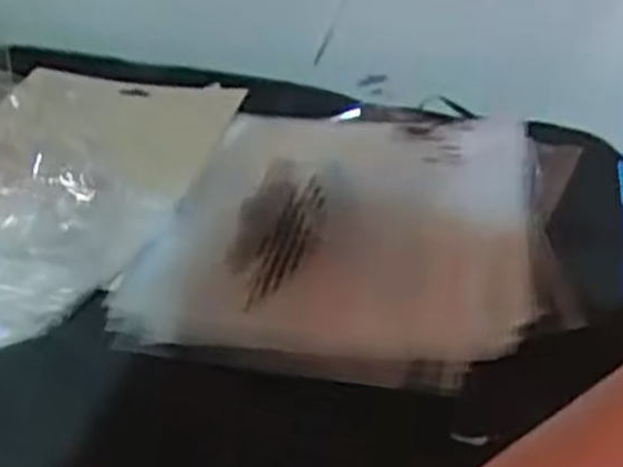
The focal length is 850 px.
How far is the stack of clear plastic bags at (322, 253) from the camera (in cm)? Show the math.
Edge pixels: (106, 299), (539, 305)
Physical size ≈ 28.0 cm
Apparent size = √((539 - 106)² + (305 - 299)²) = 433 px
Depth = focal length × physical size / apparent size = 850 × 28.0 / 433 = 55.0 cm
